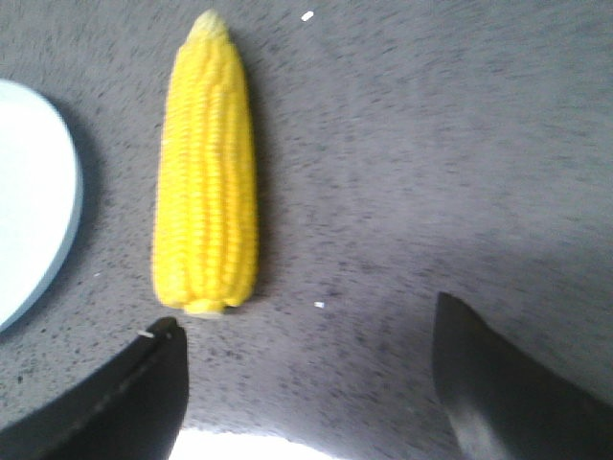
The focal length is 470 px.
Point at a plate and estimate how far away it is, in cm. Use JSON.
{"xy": [41, 184], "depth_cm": 29.6}
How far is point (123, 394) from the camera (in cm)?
8.1
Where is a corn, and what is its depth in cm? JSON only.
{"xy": [205, 234], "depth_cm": 22.5}
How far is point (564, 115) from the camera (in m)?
0.263
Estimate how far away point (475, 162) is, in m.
0.262
